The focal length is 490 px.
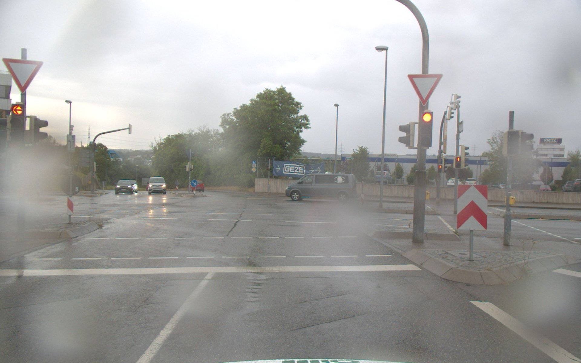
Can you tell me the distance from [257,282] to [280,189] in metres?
43.1

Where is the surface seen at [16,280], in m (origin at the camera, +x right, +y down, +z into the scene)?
(-4.20, 1.46, 7.35)

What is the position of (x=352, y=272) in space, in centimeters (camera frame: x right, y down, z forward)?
(97, 152, 825)

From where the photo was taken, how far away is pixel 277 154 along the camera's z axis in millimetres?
53526

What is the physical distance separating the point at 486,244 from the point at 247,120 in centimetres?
4907

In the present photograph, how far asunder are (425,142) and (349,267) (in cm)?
248

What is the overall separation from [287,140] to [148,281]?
48.0m

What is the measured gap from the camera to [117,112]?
12142 mm

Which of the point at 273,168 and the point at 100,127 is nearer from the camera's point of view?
the point at 100,127

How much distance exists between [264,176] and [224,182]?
21731 mm

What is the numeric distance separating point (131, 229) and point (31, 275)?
282 inches

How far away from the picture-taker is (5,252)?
1008 cm

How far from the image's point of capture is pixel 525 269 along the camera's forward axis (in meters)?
8.09

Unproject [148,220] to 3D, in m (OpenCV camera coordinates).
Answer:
(-5.43, 1.47, 18.05)

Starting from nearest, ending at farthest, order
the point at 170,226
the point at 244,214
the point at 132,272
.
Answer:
1. the point at 132,272
2. the point at 170,226
3. the point at 244,214

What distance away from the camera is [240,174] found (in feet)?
215

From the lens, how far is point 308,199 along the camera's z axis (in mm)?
35145

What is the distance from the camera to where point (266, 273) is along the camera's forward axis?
7.81 metres

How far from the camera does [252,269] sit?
8.14 meters

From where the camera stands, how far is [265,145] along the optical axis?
53756 millimetres

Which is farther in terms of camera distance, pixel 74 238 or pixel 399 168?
pixel 74 238

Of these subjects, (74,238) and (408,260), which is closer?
(408,260)

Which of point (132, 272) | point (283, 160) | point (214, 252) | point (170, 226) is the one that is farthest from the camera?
point (283, 160)
